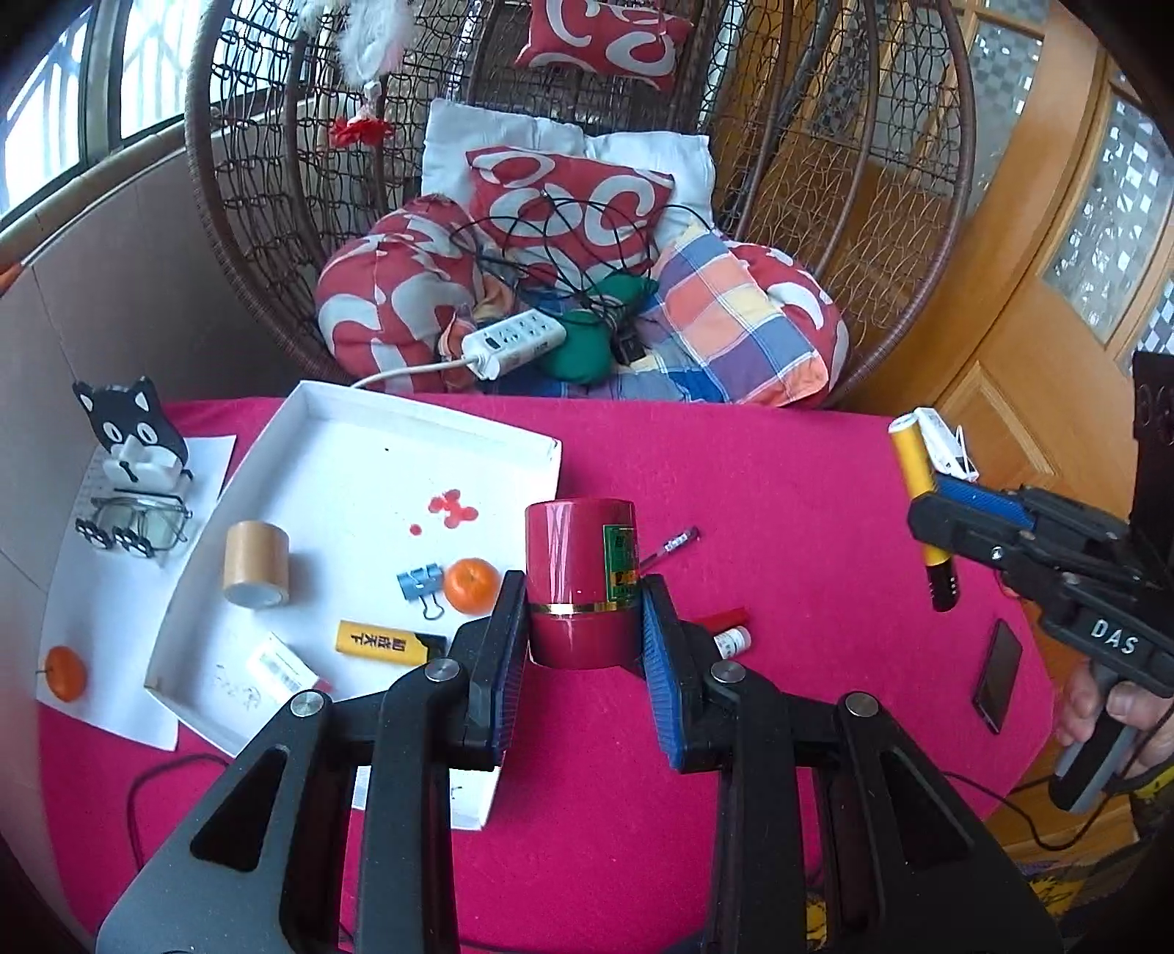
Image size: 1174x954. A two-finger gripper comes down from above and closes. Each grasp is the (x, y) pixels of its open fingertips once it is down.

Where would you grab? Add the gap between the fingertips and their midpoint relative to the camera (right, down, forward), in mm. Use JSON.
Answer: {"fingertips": [[225, 610], [294, 533]], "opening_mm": 83, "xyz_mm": [-234, 67, 264]}

